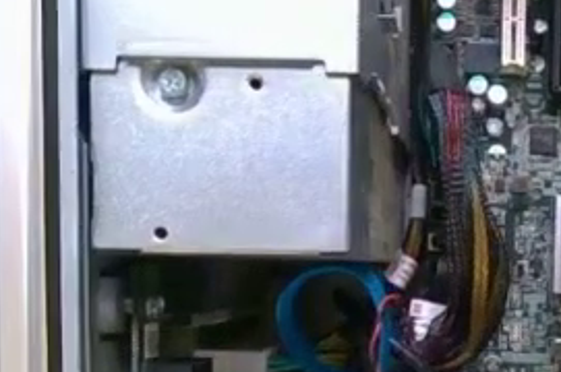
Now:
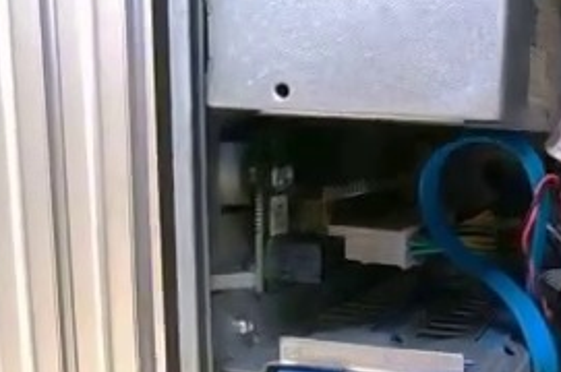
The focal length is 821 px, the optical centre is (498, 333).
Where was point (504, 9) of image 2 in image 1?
[347, 165]
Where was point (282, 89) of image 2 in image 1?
[161, 232]
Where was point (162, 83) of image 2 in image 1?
[52, 229]
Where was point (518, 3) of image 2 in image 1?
[357, 160]
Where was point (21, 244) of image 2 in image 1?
out of view
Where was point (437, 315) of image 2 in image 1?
out of view
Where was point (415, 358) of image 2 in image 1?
out of view
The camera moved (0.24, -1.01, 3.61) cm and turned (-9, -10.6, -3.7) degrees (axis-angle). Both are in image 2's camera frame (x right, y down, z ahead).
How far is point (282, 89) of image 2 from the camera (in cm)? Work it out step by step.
In image 1: (161, 232)
Lens distortion: small
Without the rotation = (161, 232) rotated by (9, 10.6, 3.7) degrees = (331, 90)
Parallax in x = 331 - 282 = 49 px
Pixels from centre = 331 - 498 = -167 px
Depth = (focal length * move right - pixels from centre * move ahead) / parallax = (821 * 0.24 - (-167) * 3.61) / 49 = (197.04 - (-602.87)) / 49 = 799.91 / 49 = 16.3 cm
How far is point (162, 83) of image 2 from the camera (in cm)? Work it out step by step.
In image 1: (52, 229)
Lens distortion: small
Without the rotation = (52, 229) rotated by (9, 10.6, 3.7) degrees = (233, 84)
Parallax in x = 233 - 162 = 71 px
Pixels from centre = 233 - 498 = -265 px
Depth = (focal length * move right - pixels from centre * move ahead) / parallax = (821 * 0.24 - (-265) * 3.61) / 71 = (197.04 - (-956.65)) / 71 = 1153.69 / 71 = 16.2 cm
